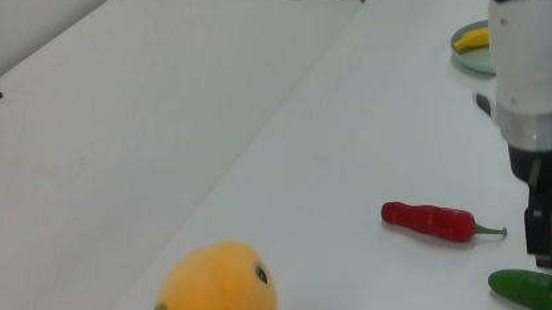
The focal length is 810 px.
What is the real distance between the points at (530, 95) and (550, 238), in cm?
16.8
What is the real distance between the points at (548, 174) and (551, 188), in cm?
1.9
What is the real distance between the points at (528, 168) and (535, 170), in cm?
0.7
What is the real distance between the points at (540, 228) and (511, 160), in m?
0.078
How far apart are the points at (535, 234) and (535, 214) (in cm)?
2.4
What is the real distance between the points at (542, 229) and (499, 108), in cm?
13.8
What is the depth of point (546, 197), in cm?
86.4
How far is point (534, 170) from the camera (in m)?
0.845
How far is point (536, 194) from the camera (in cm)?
86.4
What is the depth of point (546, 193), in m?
0.860
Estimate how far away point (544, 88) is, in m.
0.769
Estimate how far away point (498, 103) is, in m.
0.818
